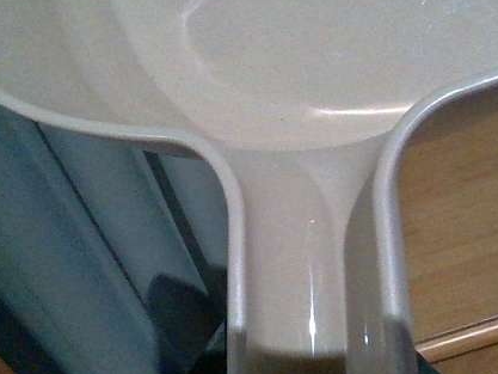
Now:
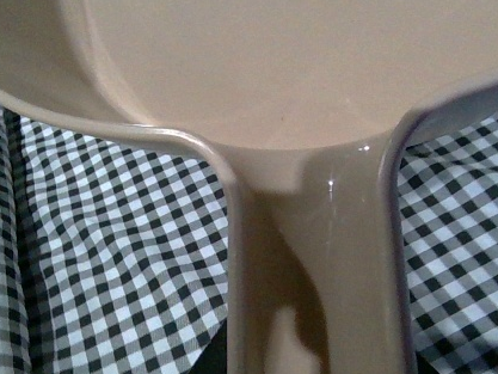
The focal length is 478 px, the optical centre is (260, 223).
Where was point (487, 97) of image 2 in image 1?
on the gripper
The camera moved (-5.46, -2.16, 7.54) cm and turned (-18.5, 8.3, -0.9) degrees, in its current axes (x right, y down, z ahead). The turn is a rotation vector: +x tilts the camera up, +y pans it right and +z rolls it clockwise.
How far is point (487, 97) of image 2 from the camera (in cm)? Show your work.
Same point in image 1: it moves with the camera, so can't triangulate
Depth ~ 8.5 cm
